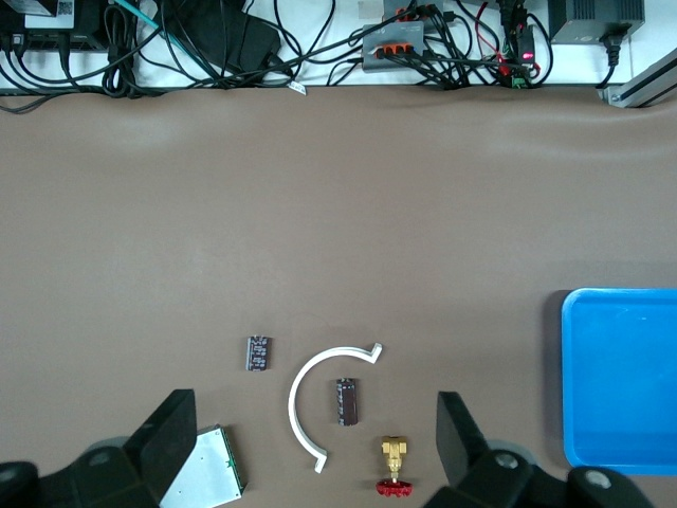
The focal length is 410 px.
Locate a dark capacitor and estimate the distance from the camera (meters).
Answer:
(348, 402), 0.585 meters

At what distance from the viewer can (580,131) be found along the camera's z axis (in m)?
0.648

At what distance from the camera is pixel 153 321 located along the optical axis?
612 millimetres

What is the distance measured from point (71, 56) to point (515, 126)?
71.5 cm

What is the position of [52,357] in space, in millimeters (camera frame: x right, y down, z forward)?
(-431, 147, 605)

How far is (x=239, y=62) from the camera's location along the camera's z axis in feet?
2.053

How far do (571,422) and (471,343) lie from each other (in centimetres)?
17.3

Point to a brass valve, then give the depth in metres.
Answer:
(395, 467), 0.573 metres

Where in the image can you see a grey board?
(206,476)

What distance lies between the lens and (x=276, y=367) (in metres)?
0.610

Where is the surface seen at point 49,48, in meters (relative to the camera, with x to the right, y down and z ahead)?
(-0.460, -0.330, 0.639)

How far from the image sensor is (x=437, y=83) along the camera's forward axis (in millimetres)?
643

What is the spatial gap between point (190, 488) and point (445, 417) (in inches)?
21.73

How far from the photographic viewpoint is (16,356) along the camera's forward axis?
604 mm

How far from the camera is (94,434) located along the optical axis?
1.957ft

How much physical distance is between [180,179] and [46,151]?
0.704 ft

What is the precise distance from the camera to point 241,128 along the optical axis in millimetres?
639

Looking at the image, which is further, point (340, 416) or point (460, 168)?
point (460, 168)
